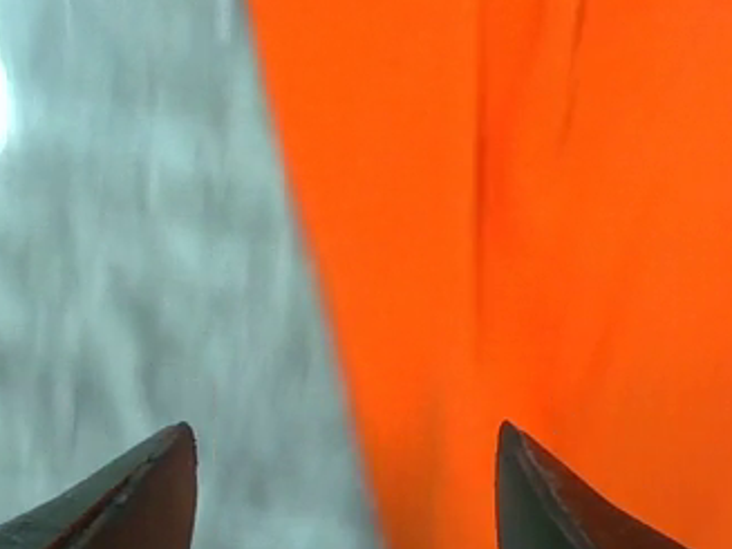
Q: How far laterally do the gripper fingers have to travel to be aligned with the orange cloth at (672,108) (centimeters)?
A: 8.8 to the right
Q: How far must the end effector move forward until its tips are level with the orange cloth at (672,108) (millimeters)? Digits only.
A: 126
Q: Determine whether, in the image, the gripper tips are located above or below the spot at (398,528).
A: above
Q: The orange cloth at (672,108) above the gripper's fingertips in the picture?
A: yes
